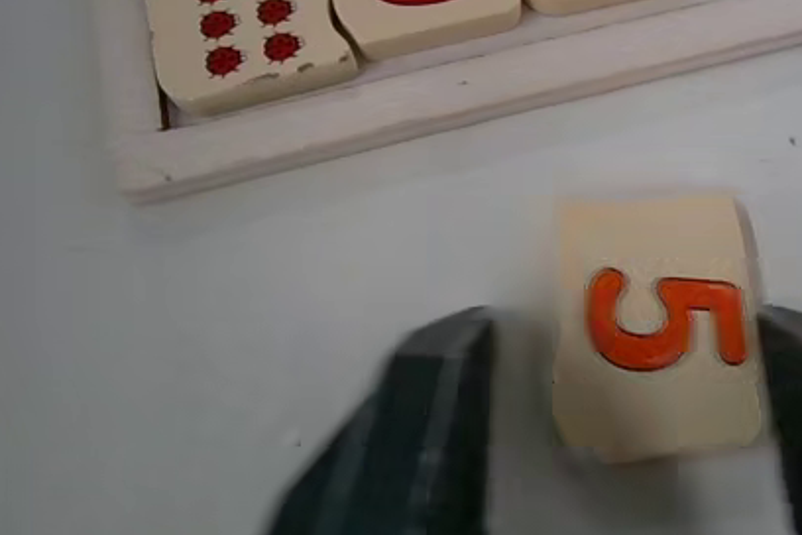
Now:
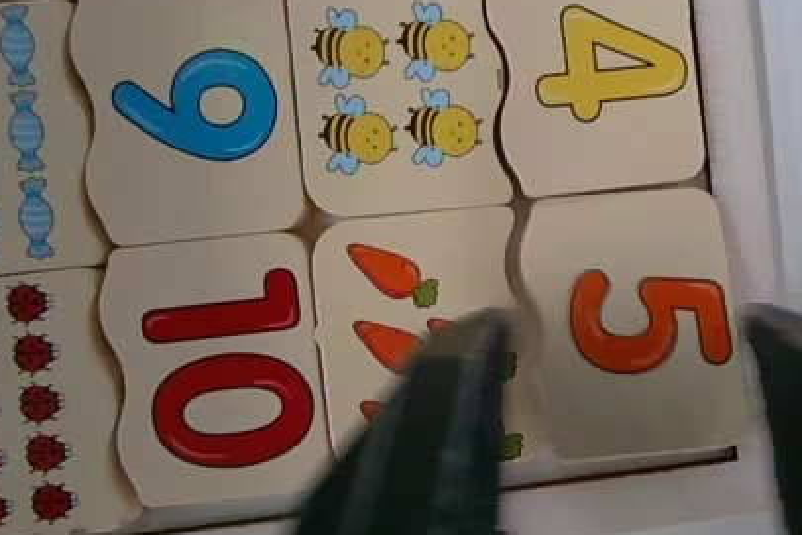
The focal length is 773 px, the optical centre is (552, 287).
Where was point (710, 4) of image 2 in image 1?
out of view
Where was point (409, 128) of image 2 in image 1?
out of view
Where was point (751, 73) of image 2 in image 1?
out of view
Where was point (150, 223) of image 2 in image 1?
out of view
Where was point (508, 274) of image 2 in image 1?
out of view
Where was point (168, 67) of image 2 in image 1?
out of view
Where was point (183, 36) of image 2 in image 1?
out of view
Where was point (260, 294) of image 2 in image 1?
out of view
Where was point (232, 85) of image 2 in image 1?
out of view
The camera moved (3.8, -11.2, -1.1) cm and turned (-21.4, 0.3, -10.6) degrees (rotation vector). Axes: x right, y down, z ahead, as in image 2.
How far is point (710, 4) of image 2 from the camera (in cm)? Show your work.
In image 1: out of view, so can't triangulate
Depth by eye ≈ 10.9 cm
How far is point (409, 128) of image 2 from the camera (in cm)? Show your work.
In image 1: out of view, so can't triangulate
Depth by eye ≈ 10.5 cm
